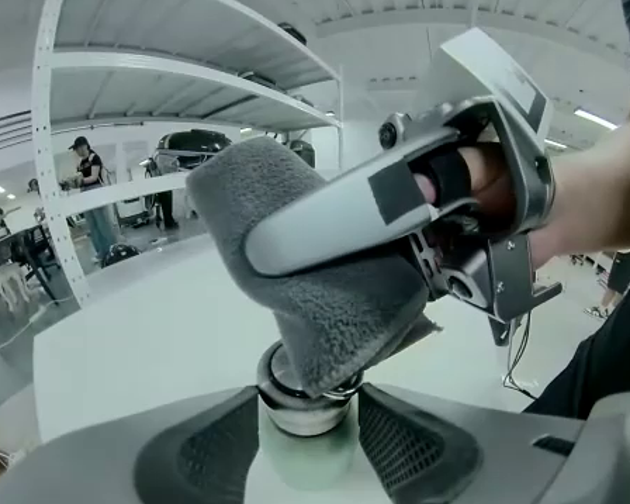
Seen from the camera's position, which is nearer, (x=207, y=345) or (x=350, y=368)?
(x=350, y=368)

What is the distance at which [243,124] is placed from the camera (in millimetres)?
1537

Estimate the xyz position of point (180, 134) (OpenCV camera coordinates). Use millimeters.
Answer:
(-653, -606, 904)

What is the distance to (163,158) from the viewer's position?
2.939ft

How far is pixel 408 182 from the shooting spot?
0.10 m

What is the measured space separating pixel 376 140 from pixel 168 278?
5404 millimetres

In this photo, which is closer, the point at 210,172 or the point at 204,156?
the point at 210,172

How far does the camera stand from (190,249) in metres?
1.08

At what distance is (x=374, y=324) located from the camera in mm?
105

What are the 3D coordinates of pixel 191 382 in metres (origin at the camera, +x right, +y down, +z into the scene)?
(-0.159, 0.163, 0.216)

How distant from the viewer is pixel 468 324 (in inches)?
12.18

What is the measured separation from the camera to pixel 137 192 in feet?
1.79

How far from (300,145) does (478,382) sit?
1826 millimetres

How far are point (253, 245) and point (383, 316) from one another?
0.08 meters

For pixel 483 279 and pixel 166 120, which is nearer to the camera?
pixel 483 279

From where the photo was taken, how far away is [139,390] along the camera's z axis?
0.19m

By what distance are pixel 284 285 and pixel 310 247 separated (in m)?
0.03

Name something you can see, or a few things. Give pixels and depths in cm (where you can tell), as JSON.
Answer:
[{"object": "drink container", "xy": [305, 444]}, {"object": "grey terry cloth", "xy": [321, 299], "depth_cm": 11.0}]
